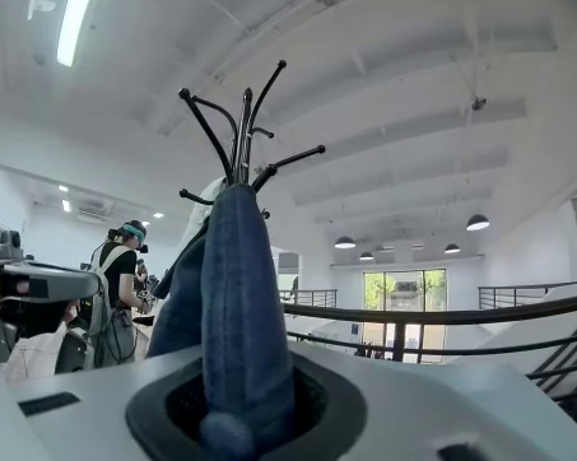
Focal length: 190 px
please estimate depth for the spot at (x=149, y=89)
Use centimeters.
181.3 centimeters
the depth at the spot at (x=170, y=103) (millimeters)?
2094 millimeters
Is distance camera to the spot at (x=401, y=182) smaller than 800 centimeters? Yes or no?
yes
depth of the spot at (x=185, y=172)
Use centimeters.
320.7 centimeters
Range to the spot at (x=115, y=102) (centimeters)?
177.8 centimeters
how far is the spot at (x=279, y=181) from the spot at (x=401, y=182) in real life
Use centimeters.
288.7 centimeters
